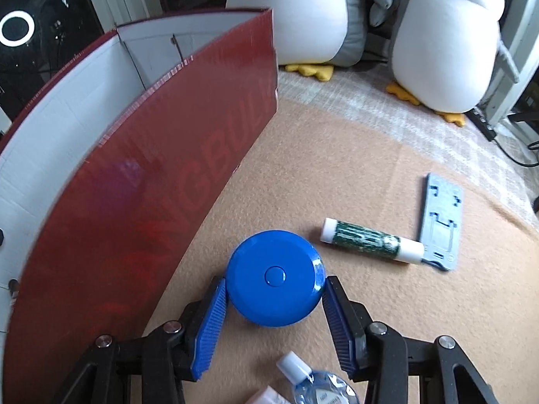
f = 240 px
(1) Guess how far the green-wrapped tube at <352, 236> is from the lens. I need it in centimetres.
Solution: It's 14.2 centimetres away.
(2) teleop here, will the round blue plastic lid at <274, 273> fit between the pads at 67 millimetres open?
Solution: yes
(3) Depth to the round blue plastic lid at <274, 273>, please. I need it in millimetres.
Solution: It's roughly 111 millimetres from the lens.
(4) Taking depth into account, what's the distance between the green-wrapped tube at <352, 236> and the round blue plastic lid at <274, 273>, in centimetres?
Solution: My estimate is 5.9 centimetres.
